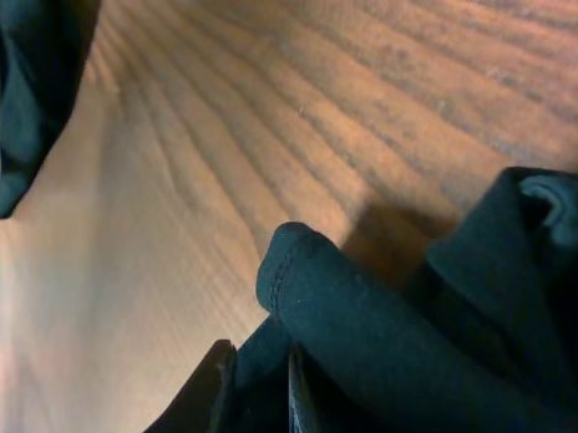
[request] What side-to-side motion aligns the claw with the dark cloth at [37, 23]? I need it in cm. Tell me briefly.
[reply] 15 centimetres left, approximately.
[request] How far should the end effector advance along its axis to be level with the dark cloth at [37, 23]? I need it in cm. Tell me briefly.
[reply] About 21 centimetres, forward only.
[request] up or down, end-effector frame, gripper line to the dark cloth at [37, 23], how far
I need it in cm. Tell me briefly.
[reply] Just 8 centimetres up.
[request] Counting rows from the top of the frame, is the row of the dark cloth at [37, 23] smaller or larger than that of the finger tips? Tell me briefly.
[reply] The row number is smaller for the dark cloth at [37, 23].
